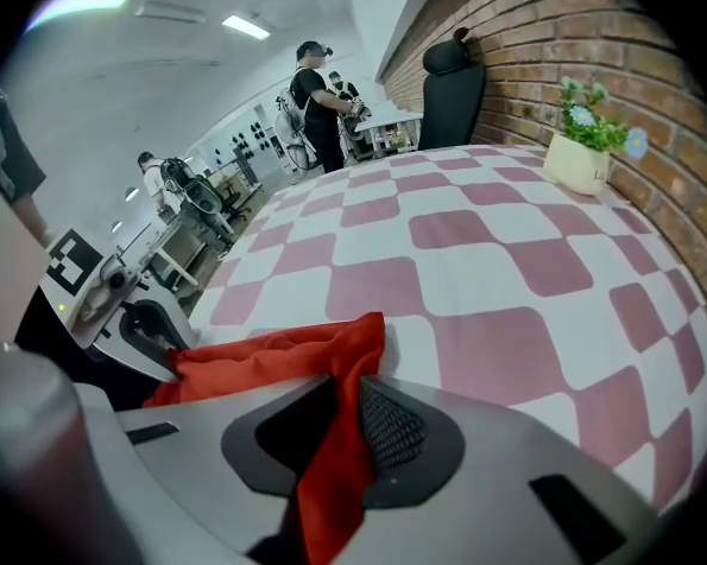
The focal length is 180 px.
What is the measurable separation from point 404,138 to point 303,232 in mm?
1538

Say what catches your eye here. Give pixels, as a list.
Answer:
- red cloth (275, 350)
- small potted plant (582, 158)

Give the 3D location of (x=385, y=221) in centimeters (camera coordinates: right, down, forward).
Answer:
(4.0, -7.6, 21.6)

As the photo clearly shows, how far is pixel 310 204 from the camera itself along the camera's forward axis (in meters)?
0.323

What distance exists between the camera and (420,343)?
114 millimetres

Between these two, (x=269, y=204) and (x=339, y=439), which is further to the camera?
(x=269, y=204)

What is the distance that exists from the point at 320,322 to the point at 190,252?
3749 mm

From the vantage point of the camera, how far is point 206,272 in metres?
2.102

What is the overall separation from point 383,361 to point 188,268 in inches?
144.56

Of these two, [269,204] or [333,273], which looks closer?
[333,273]

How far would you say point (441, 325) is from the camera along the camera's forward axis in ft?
0.386

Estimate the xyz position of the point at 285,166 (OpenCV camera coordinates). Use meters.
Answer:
(-1.786, -3.116, 4.164)

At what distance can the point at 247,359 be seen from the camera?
0.424ft

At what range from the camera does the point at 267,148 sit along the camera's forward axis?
405.2 cm

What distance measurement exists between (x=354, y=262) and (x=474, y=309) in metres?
0.116

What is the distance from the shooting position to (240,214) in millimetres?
3043

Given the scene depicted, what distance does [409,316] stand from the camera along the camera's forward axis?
12.9 centimetres

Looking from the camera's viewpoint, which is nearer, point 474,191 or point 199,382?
point 199,382
